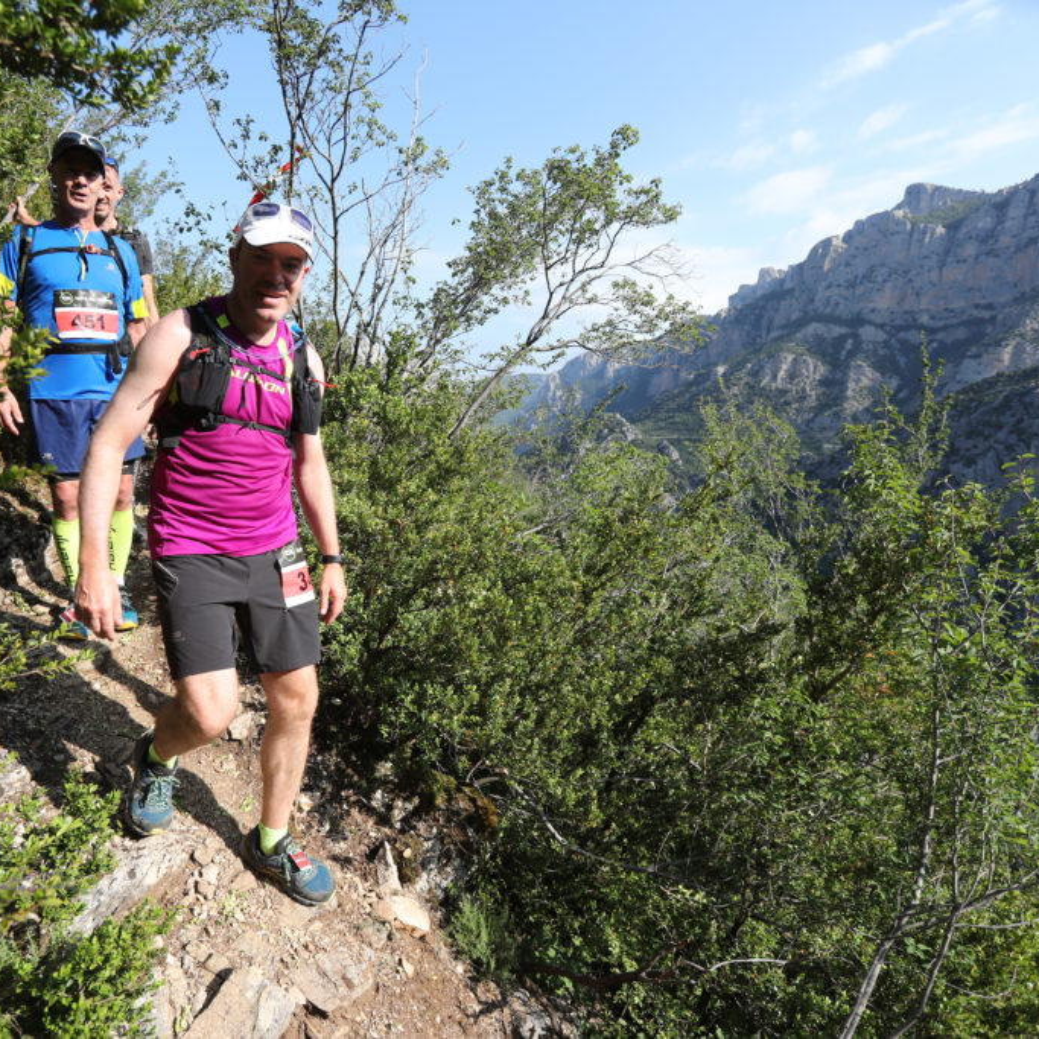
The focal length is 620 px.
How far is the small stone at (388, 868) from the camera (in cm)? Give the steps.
Edge pixels: (383, 841), (395, 894)
Actual size ≈ 34.9 cm
Size in the image = √((395 − 383)² + (894 − 841)²) = 54 px
Depth = focal length × actual size / size in the image = 620 × 34.9 / 54 = 400.7 cm
